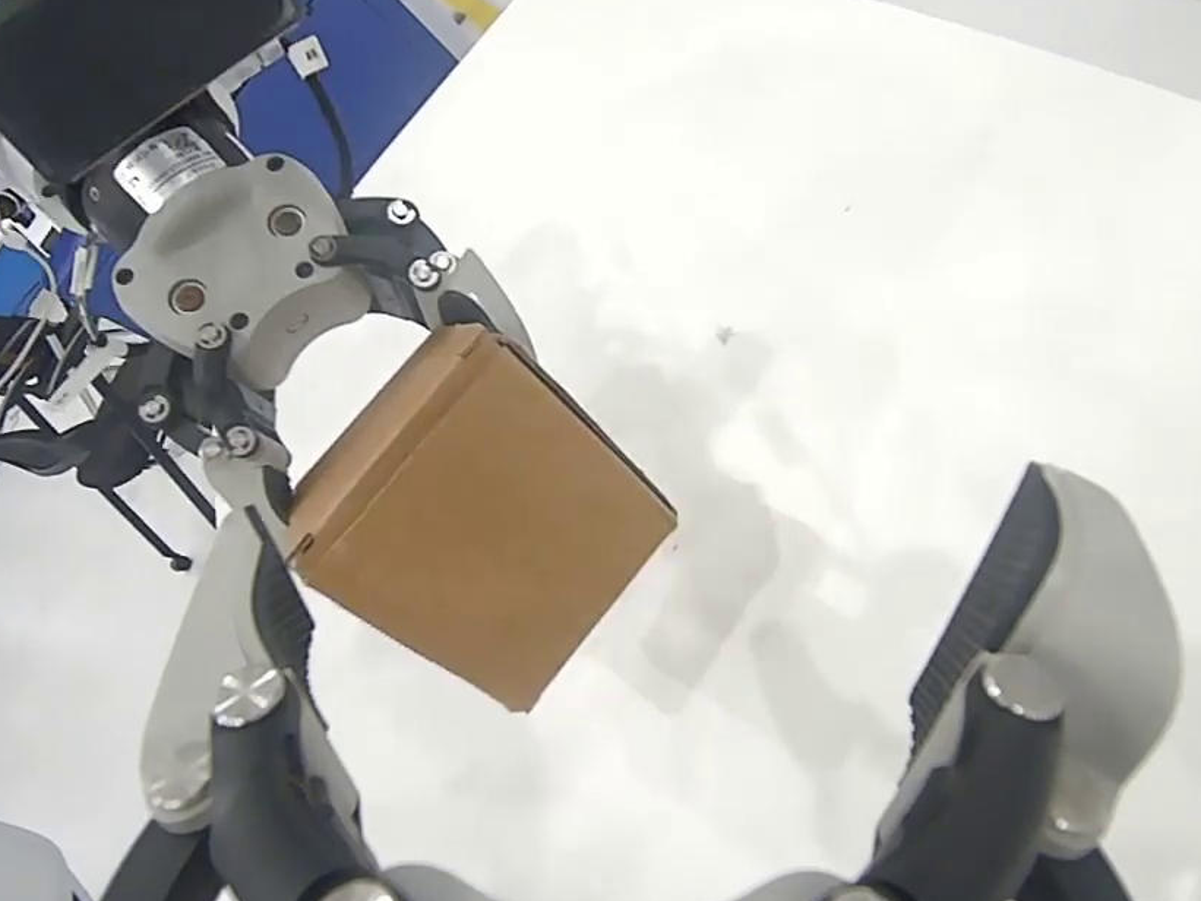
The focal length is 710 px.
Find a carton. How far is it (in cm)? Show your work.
Position in the image: (476, 522)
Endpoints: (384, 634), (572, 399)
Size in the image = √((572 - 384)² + (634 - 399)²) = 301 px
Actual size ≈ 8.2 cm
Distance from the camera = focal length · actual size / size in the image = 710 · 8.2 / 301 = 19.3 cm
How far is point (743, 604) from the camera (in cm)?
27.7
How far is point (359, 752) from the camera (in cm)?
37.8
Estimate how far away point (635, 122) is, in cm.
46.1
